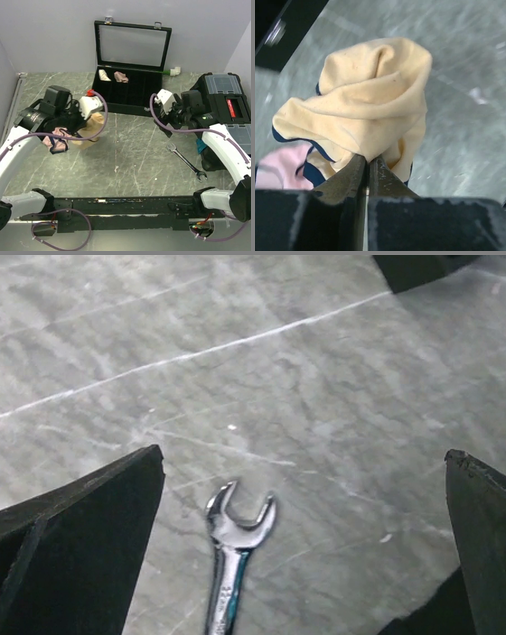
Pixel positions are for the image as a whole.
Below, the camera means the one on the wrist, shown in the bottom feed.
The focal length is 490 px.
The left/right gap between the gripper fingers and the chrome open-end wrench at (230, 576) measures 2.0in left.
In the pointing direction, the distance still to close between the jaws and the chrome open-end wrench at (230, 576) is 1.2in.
